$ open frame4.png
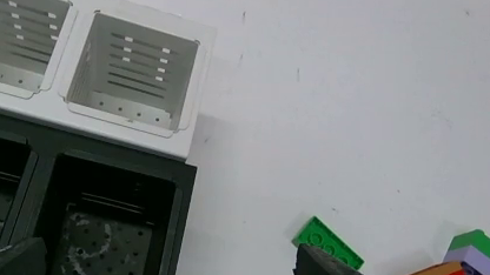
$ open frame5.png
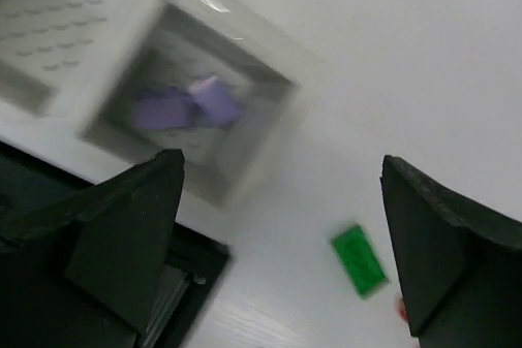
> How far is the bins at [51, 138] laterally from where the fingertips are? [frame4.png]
Should be 3.1 inches left.
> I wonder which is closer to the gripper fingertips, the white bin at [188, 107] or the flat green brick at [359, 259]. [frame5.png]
I'd say the white bin.
